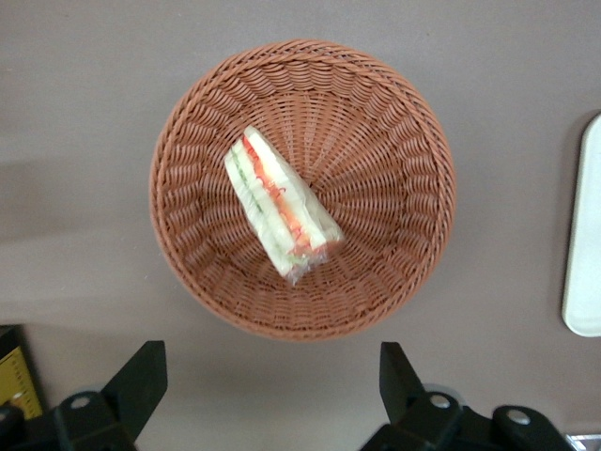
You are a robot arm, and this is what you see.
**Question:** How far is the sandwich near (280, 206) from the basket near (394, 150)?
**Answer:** 5.8 inches

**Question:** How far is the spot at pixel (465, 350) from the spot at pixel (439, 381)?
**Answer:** 2.1 inches

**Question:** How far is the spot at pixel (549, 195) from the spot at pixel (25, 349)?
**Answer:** 25.9 inches

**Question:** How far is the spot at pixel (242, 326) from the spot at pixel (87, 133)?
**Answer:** 10.3 inches

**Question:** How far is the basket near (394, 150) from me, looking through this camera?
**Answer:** 14.7 inches

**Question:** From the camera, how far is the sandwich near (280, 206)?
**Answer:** 11.9 inches

